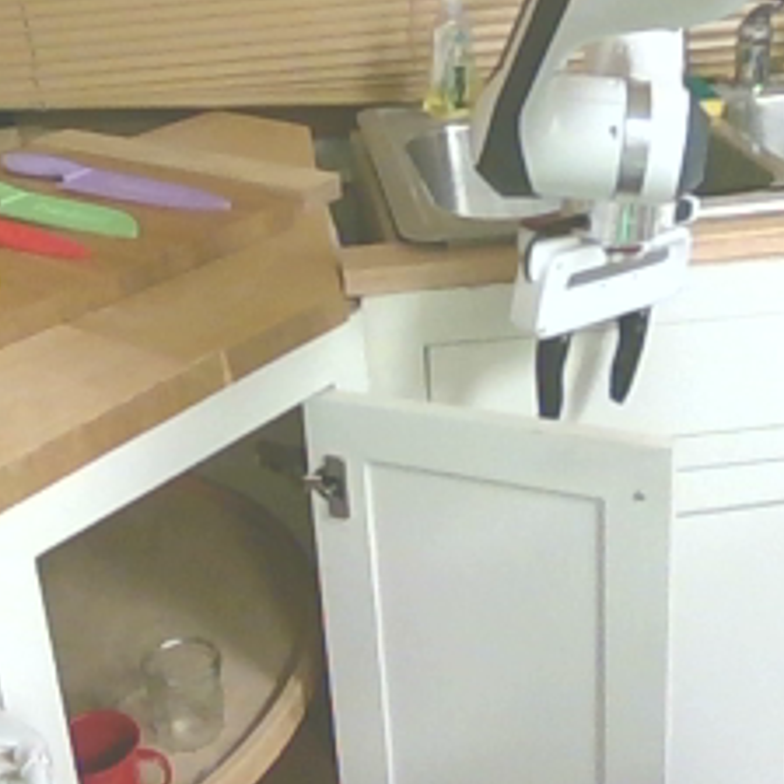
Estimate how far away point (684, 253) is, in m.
1.242
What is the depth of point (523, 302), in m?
1.148
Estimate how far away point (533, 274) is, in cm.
113.7
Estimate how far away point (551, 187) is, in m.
1.053
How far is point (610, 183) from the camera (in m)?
1.044
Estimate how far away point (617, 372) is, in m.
1.271
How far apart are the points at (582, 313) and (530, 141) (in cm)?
20.8
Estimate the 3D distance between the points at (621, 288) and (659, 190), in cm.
17.1
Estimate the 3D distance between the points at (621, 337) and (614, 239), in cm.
14.0
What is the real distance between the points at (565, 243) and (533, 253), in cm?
3.1
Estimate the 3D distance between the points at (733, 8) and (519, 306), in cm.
35.6
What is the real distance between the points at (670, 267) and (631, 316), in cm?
5.6
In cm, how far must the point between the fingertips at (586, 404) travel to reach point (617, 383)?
4.1
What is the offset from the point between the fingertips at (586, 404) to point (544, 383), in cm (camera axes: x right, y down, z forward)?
-4.3, -2.2, -4.0
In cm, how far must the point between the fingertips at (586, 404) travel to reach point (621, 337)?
6.9
